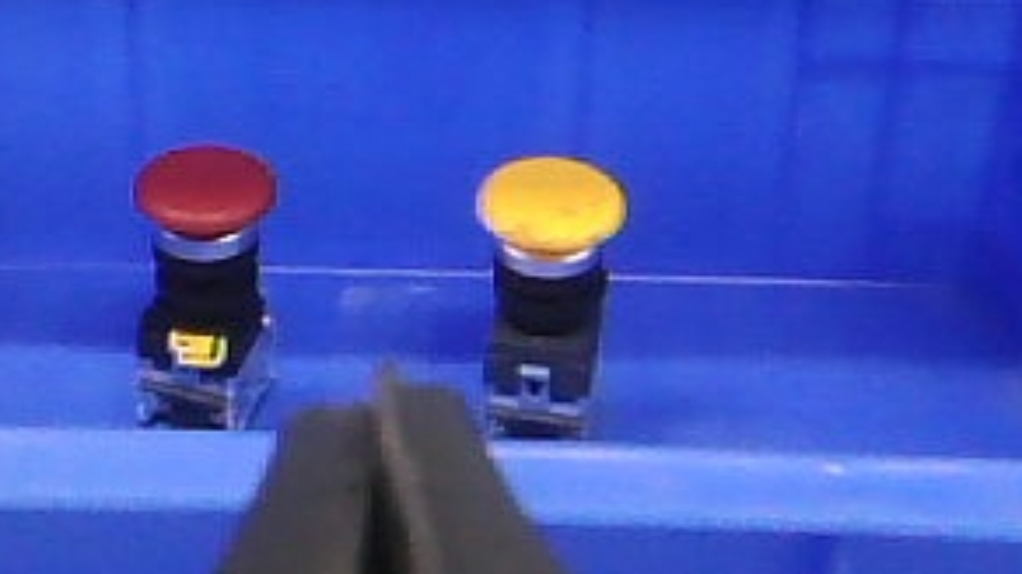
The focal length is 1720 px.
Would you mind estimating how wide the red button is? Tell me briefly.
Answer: Approximately 3.8 centimeters.
